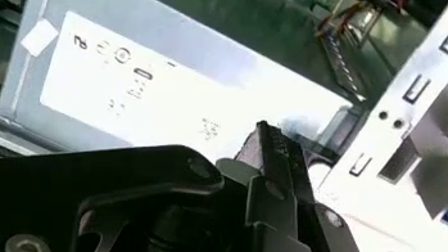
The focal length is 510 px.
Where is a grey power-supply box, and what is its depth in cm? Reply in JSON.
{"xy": [149, 45], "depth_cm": 20.1}
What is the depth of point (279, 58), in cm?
21.0
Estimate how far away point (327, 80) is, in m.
0.219
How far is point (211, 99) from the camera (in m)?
0.212
